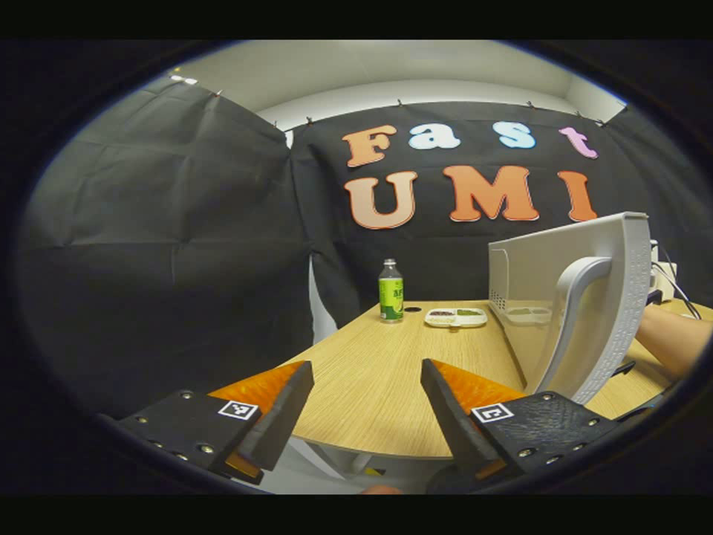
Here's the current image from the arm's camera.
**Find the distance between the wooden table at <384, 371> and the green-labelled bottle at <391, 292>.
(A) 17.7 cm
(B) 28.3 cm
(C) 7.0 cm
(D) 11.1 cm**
(B)

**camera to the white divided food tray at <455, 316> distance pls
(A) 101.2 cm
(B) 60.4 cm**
(B)

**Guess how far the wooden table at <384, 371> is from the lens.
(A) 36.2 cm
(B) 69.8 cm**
(A)

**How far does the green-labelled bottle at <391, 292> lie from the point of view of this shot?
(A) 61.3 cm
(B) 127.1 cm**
(A)

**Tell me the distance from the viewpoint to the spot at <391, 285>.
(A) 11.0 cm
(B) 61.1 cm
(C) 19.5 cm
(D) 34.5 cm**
(B)

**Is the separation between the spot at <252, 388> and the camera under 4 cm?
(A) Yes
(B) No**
(B)

